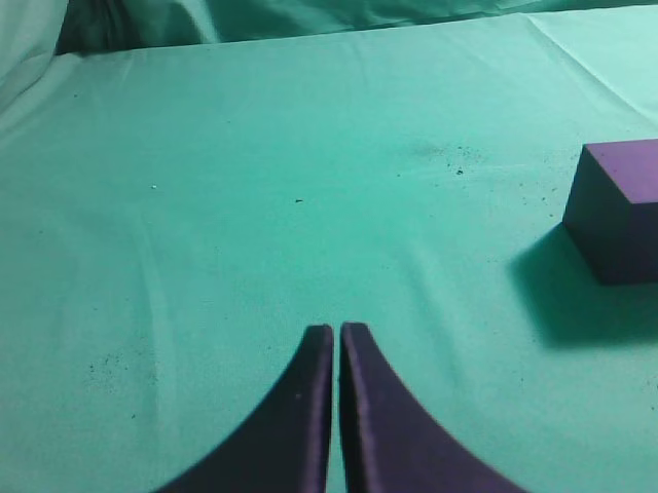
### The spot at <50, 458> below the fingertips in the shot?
yep

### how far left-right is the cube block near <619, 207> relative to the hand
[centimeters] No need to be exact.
15 centimeters right

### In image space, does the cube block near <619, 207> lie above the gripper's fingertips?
yep

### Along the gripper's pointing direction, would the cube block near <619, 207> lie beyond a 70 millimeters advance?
yep

